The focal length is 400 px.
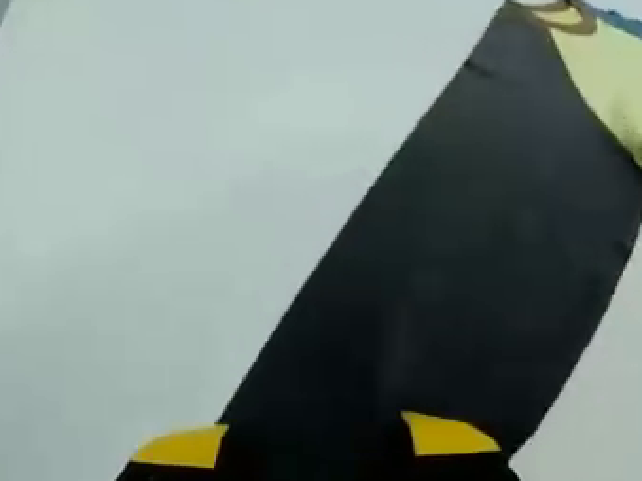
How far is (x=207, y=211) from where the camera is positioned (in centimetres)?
17.9

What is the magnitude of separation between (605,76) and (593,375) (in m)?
0.254

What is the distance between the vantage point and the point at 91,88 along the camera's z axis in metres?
0.244

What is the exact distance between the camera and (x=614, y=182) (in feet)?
0.615

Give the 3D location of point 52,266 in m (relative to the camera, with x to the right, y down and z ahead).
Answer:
(-0.129, 0.013, 0.163)

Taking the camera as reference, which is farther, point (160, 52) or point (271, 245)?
point (160, 52)

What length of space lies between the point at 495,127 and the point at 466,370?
141 millimetres

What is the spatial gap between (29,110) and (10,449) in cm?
24.4

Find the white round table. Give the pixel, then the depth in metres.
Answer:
(158,148), 0.204 metres

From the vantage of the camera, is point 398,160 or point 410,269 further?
point 398,160

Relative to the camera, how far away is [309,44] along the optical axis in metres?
0.260

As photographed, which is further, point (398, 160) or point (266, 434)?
point (398, 160)

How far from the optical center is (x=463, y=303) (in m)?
0.151

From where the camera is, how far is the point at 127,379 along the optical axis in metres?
0.136

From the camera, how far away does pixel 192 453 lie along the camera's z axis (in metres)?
0.083

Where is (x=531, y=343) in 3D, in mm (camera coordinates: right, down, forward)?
(84, 41, 141)

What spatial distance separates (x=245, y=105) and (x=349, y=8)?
15.3 cm

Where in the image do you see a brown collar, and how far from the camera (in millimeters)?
(557, 12), 317 millimeters

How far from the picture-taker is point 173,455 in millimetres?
81
